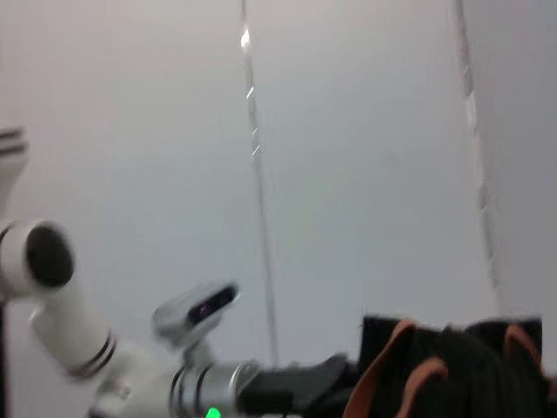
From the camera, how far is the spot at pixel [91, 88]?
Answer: Around 92.7 cm.
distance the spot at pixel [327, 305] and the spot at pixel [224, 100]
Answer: Around 41.7 cm.
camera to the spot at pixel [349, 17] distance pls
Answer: Around 101.5 cm.
